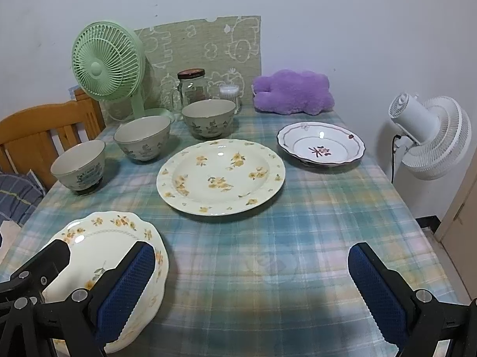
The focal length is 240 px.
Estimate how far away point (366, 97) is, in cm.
72.1
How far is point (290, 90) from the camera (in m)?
0.621
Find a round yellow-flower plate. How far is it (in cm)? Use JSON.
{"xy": [221, 175], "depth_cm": 41.8}
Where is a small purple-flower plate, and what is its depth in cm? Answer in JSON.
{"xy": [321, 145], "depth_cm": 49.6}
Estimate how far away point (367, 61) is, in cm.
64.7
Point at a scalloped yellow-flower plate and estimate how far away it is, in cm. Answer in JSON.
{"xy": [109, 253], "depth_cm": 27.6}
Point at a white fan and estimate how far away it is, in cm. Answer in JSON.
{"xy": [431, 137], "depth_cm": 57.0}
